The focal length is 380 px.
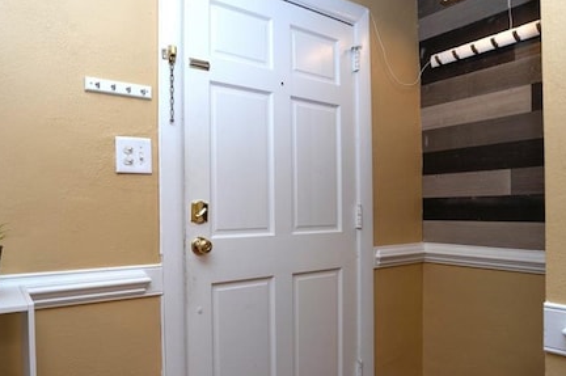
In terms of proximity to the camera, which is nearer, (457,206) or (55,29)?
(55,29)

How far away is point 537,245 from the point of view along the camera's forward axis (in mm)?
1837

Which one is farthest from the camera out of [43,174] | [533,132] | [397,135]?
[397,135]

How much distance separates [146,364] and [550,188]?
4.54 feet

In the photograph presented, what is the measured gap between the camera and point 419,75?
2.35m

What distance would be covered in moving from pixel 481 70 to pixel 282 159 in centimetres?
119

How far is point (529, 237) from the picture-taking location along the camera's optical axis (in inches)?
73.2

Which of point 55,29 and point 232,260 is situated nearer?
point 55,29

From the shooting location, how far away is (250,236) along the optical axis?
5.32 feet

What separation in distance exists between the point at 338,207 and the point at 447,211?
70cm

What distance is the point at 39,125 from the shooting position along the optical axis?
1206mm

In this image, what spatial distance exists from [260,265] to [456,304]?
3.95 ft

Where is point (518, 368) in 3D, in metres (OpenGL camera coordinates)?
(1.15, -0.89, -1.86)

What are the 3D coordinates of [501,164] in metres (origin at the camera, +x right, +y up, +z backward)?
(1.09, 0.11, -1.98)

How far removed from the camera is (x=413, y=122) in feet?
7.58

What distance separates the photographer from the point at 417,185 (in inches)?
90.3

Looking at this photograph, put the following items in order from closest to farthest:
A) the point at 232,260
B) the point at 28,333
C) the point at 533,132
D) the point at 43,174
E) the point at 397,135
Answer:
the point at 28,333 → the point at 43,174 → the point at 232,260 → the point at 533,132 → the point at 397,135

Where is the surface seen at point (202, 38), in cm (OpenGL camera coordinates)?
(-32, 59, -154)

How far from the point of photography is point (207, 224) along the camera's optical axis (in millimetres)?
1509

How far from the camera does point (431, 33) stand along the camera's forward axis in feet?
7.63

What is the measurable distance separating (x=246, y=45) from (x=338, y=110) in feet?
1.86

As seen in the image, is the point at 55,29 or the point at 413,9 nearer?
the point at 55,29

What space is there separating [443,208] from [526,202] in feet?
1.39
